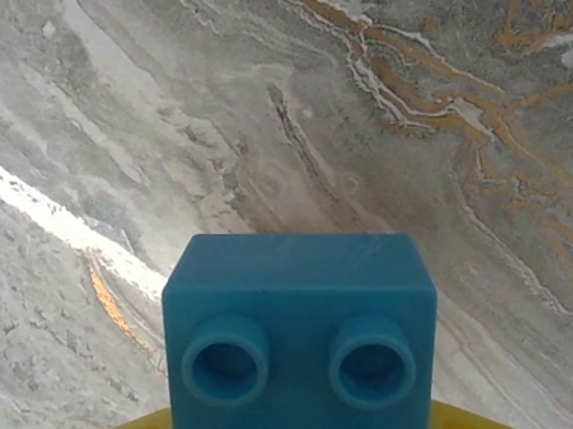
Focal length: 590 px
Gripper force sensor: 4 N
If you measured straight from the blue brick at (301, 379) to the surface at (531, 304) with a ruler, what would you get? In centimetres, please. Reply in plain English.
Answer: The distance is about 7.5cm.
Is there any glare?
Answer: Yes, a bright streak at the left.
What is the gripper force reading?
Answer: The gripper force reading is 4 N.
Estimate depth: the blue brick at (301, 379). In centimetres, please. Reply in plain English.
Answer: 7.3cm.
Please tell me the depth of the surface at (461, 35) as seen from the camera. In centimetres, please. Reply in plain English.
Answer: It's roughly 11.2cm from the lens.
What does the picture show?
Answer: A blue toy brick with two round hollow studs is seen up close above a grey marbled surface with white and golden-brown veins.
